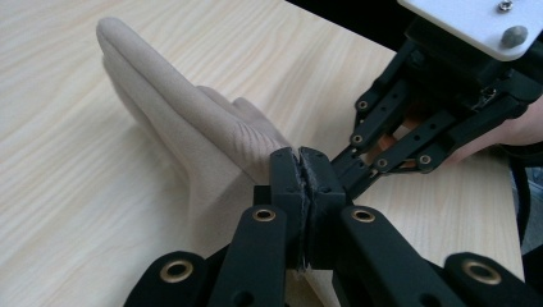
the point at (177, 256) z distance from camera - 6.1cm
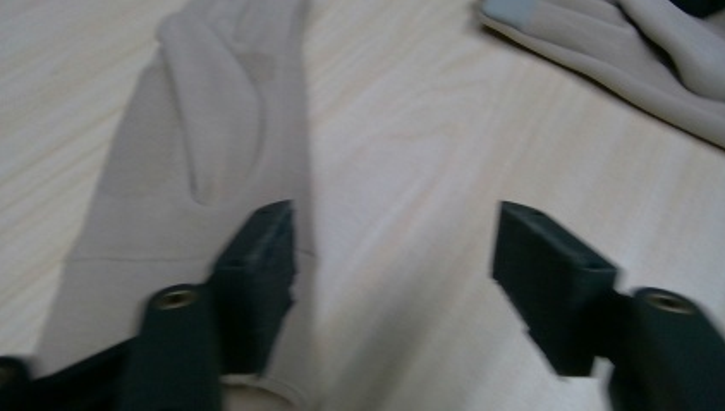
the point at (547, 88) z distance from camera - 19.9cm
